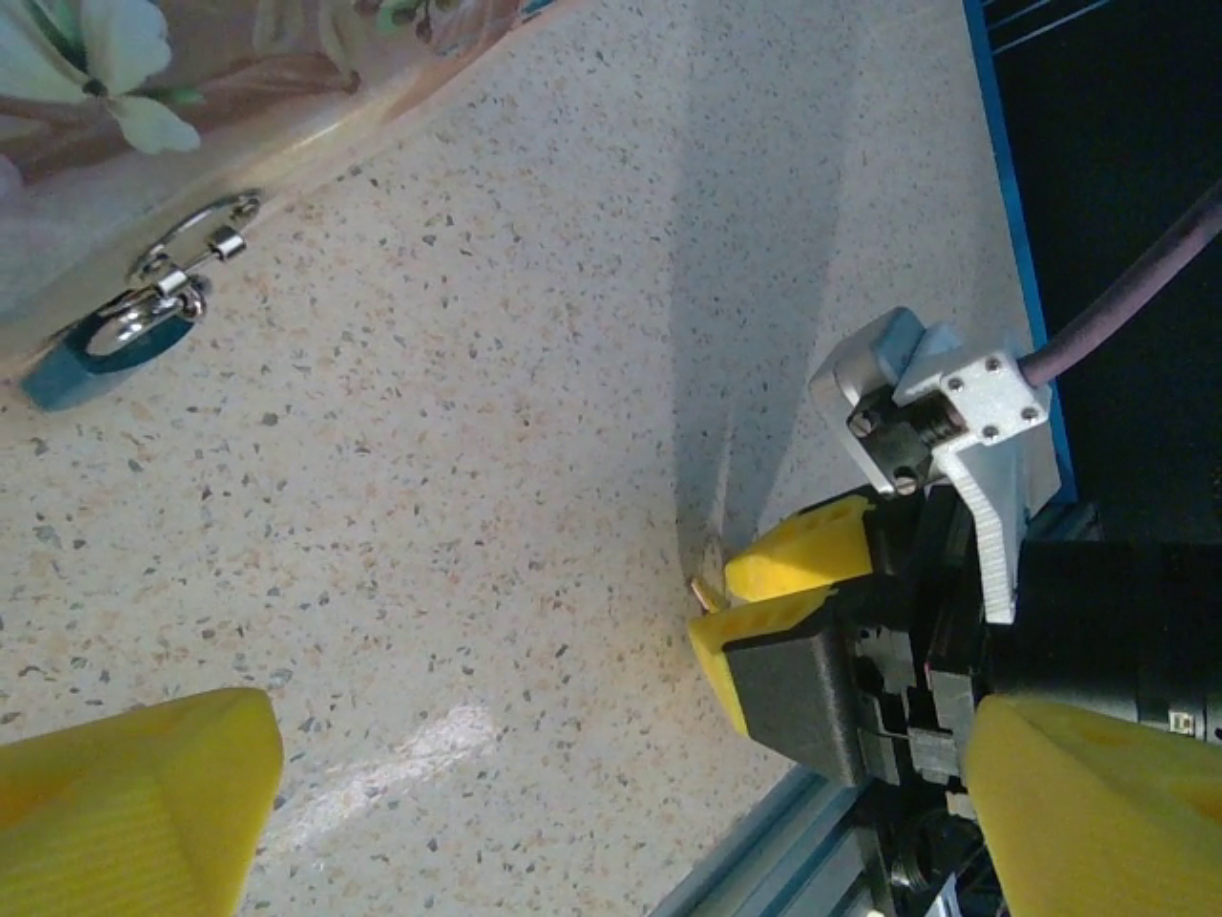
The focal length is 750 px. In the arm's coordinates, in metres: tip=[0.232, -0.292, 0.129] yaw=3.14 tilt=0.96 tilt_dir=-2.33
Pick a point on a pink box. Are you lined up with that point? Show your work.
Pink box: at (193, 77)
Spot straight below the gripper: (282, 657)
Offset right in the picture ≈ -0.048 m
Offset up in the picture ≈ 0.084 m
Picture right, in the arm's axes = (cos(yaw), sin(yaw)) = (cos(3.14), sin(3.14)) = (-1.000, 0.002)
Picture up, in the arm's axes = (-sin(yaw), cos(yaw)) = (-0.002, -1.000)
Move = offset right · picture right + offset up · picture up = -0.048 · (-1.000, 0.002) + 0.084 · (-0.002, -1.000) = (0.048, -0.084) m
Target = tip + move = (0.232, -0.292) + (0.048, -0.084) = (0.280, -0.376) m
Distance to move = √(0.048² + (-0.084)²) = 0.097 m
Lined up (within 0.02 m)? 0.097 ≥ 0.02, so no
